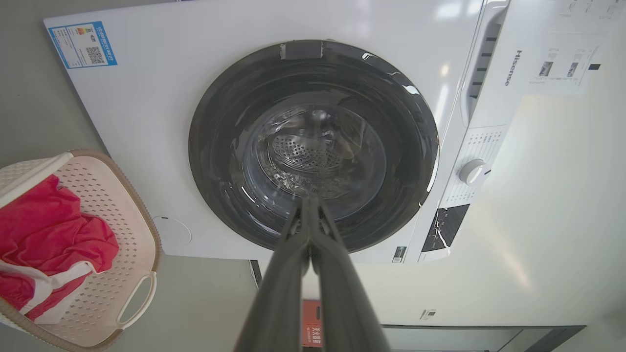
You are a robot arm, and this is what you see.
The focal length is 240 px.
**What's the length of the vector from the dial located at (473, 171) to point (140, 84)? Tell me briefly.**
Roughly 0.657m.

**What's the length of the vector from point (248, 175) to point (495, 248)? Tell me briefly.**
Roughly 0.711m.

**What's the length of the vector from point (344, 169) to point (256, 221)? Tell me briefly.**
Roughly 0.244m.

